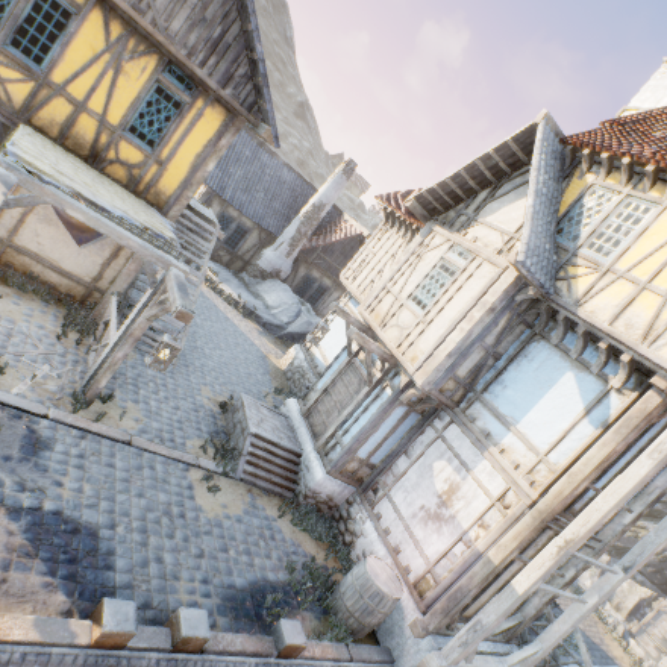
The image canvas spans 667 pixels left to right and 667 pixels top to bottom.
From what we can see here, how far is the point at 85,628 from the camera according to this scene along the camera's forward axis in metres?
5.59

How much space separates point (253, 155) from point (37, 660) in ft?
73.2

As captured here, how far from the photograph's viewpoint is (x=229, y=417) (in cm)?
1200

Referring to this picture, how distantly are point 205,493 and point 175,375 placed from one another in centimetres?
399

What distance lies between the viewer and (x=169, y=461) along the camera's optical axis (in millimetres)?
9345

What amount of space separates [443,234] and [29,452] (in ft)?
31.1

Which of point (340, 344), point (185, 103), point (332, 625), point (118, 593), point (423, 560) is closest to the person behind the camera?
point (118, 593)

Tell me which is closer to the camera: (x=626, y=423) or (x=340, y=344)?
(x=626, y=423)

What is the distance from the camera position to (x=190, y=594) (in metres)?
7.09

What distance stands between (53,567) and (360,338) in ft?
21.5

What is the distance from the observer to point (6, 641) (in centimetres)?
502

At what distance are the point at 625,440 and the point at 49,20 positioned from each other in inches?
491

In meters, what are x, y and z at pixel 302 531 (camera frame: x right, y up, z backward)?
(-0.64, -4.22, -10.22)

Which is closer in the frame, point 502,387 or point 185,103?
point 502,387

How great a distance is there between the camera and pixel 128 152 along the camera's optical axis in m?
10.7

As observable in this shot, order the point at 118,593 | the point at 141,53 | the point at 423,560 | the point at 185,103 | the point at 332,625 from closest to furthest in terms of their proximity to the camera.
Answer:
the point at 118,593 → the point at 332,625 → the point at 423,560 → the point at 141,53 → the point at 185,103

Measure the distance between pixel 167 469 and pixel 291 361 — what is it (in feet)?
30.1

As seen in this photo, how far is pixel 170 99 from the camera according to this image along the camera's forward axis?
10520 millimetres

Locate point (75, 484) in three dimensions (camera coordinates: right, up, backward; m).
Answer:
(-3.86, -2.28, -7.44)

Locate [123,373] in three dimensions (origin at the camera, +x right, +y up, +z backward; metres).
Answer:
(-4.56, -0.90, -10.86)

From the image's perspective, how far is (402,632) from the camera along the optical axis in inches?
342

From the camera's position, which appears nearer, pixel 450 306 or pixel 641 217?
pixel 641 217

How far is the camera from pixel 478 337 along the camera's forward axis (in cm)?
968
